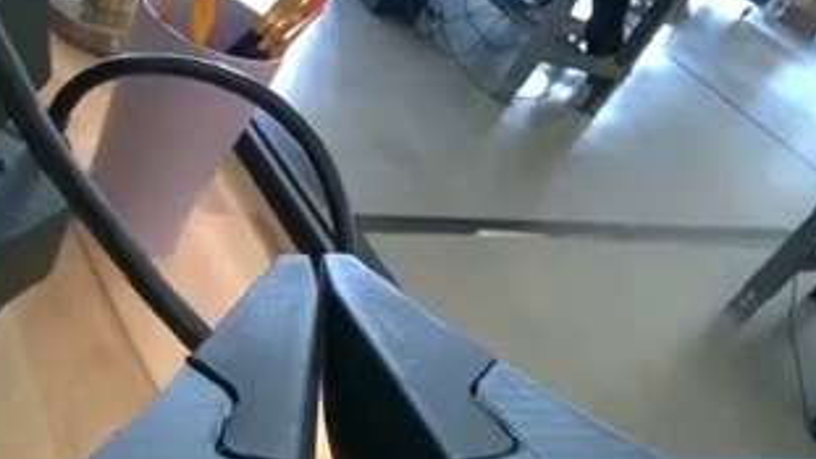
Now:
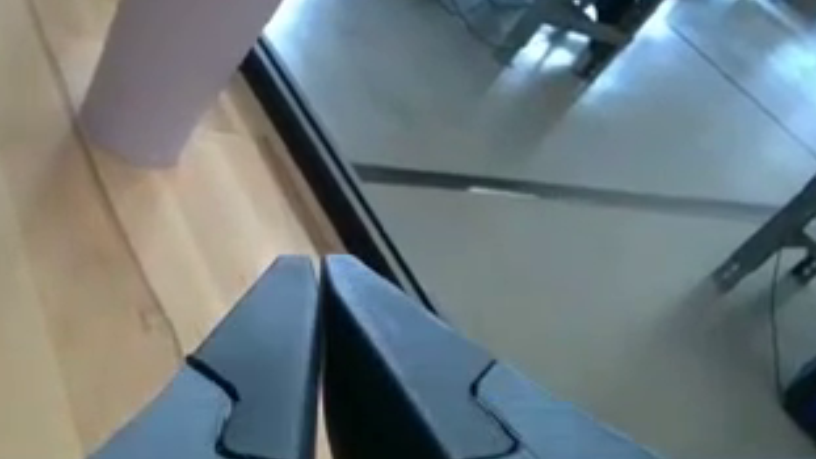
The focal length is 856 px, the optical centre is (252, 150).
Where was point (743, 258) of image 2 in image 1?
[759, 285]
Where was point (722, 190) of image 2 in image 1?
[733, 216]
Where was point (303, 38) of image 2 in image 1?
[303, 92]
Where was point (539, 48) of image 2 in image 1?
[537, 86]
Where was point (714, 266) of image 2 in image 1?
[731, 294]
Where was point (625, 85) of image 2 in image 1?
[627, 116]
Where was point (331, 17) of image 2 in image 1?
[330, 69]
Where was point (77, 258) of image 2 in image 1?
[79, 357]
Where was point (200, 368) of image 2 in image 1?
on the gripper
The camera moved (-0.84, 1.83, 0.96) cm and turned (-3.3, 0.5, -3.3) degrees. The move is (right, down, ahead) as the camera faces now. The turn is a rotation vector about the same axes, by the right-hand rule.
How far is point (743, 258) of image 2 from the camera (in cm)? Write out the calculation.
Match in image 1: (759, 285)
Lens distortion: small
Without the rotation = (759, 285) rotated by (3.3, -0.5, 3.3) degrees = (738, 263)
Disparity in x = 738 − 743 = -5 px, too small to triangulate
Depth by eye ≈ 274.3 cm
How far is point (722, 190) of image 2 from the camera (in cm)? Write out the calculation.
Match in image 1: (733, 216)
Lens distortion: small
Without the rotation = (733, 216) rotated by (3.3, -0.5, 3.3) degrees = (718, 193)
Disparity in x = 718 − 722 = -4 px, too small to triangulate
Depth by eye ≈ 338.0 cm
